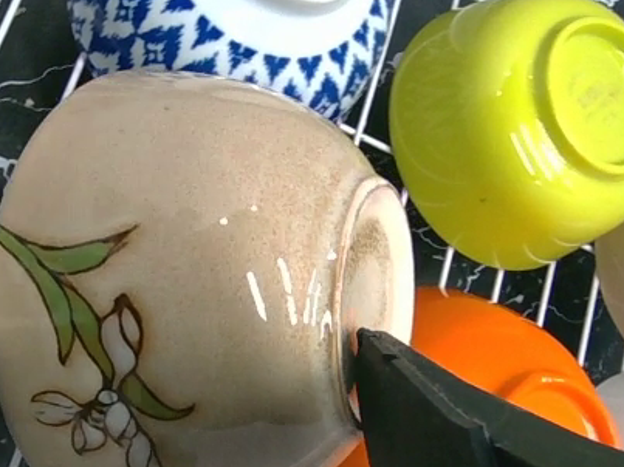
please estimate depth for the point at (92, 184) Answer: 12.3 centimetres
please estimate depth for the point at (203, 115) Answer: 13.2 centimetres
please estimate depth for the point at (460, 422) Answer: 9.2 centimetres
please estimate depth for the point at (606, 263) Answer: 31.1 centimetres
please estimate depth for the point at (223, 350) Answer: 12.0 centimetres
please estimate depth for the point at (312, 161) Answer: 13.4 centimetres
